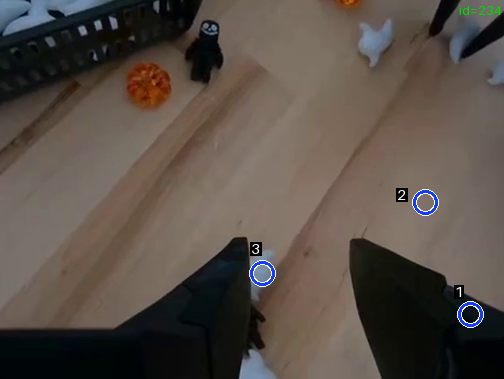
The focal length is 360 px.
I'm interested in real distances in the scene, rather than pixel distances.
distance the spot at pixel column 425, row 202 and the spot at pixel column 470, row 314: 17.0 cm
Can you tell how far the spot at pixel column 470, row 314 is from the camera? 6.1 cm
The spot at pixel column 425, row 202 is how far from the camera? 21.5 cm
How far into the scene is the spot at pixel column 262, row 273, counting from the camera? 17.9 cm
